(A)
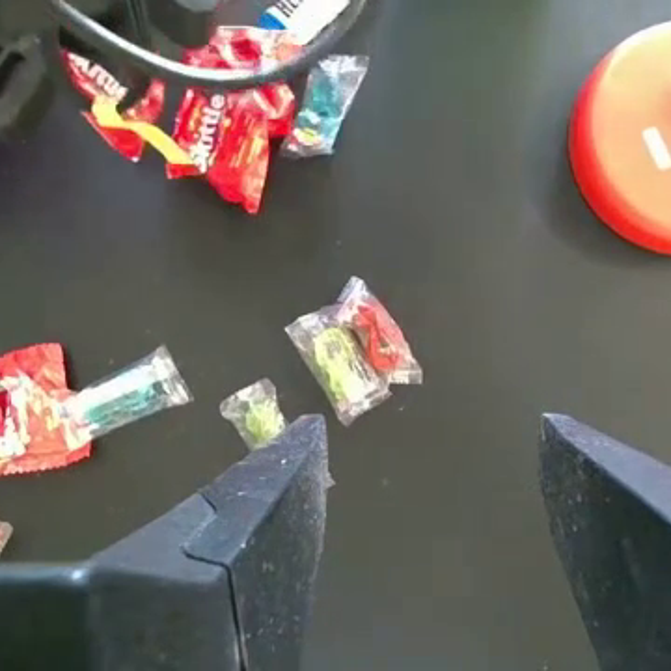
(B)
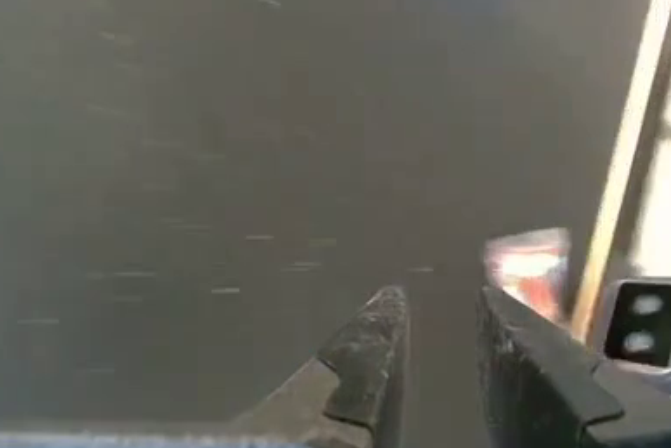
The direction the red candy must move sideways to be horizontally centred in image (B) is left.
